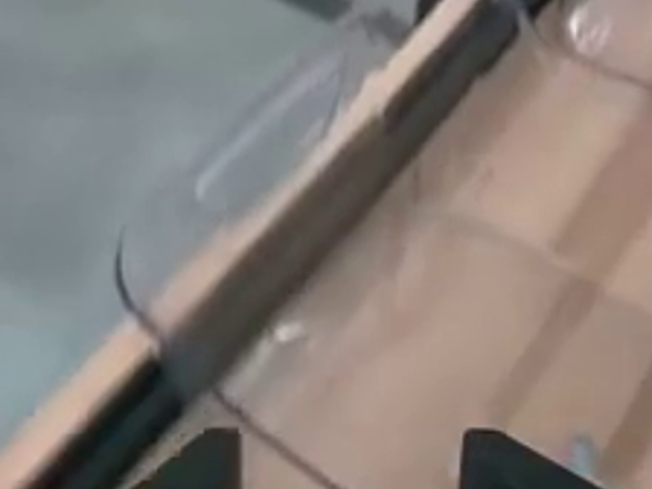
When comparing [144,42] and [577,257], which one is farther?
[144,42]

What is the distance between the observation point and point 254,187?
398mm

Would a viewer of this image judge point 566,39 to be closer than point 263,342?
No

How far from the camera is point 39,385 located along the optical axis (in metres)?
1.328

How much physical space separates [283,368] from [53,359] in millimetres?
1077

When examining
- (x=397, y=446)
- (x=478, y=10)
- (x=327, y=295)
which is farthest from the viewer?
(x=478, y=10)

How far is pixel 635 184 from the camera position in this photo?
402 millimetres

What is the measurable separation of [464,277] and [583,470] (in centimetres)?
8.8

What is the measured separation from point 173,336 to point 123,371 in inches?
0.87

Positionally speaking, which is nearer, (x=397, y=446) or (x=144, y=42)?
(x=397, y=446)

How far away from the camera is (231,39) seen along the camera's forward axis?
174.4cm

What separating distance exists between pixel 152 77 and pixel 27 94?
224mm

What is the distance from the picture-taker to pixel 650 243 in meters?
0.384

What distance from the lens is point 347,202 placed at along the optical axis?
1.280 ft

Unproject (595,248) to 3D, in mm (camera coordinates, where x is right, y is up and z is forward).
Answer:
(107, -2, 383)

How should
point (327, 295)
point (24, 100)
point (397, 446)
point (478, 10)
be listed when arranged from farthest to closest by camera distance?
1. point (24, 100)
2. point (478, 10)
3. point (327, 295)
4. point (397, 446)

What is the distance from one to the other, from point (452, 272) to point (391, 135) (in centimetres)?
6.9

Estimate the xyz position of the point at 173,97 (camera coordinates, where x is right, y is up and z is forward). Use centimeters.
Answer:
(-26.9, 25.4, 166.1)

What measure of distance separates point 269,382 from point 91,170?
128.2cm

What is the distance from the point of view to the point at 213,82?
66.10 inches

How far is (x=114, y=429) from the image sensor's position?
33.2 centimetres

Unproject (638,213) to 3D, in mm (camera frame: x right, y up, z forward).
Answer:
(127, 12, 392)

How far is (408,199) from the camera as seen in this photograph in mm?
399
